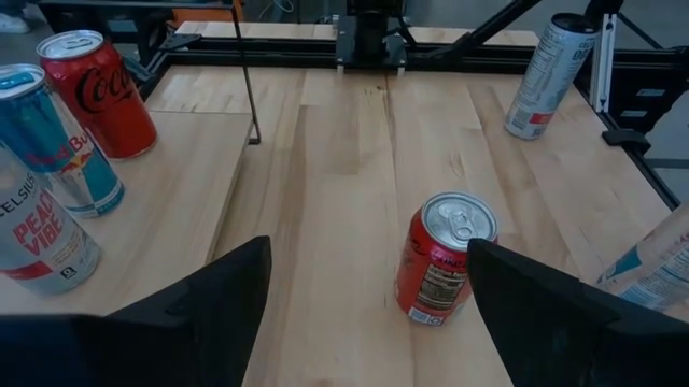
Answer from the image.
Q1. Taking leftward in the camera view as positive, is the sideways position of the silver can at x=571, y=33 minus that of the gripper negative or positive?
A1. Negative.

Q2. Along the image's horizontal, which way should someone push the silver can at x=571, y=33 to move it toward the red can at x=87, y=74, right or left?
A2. Left.

